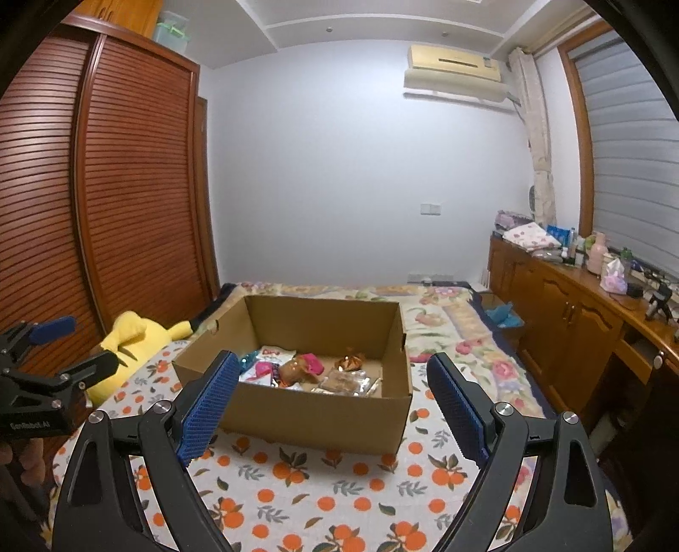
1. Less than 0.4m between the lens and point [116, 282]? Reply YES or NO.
NO
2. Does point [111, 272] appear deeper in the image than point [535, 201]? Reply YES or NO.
NO
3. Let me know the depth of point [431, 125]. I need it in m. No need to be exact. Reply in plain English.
Approximately 1.7m.
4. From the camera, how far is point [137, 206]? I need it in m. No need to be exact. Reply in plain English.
Its depth is about 0.8m.
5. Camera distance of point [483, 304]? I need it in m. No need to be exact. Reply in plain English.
Depth: 1.8m.
